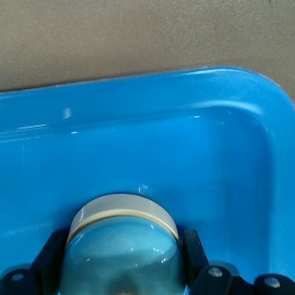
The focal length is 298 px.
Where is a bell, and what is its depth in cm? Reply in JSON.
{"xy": [120, 253], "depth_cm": 12.4}
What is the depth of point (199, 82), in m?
0.105
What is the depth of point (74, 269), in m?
0.127
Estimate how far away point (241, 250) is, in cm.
15.3
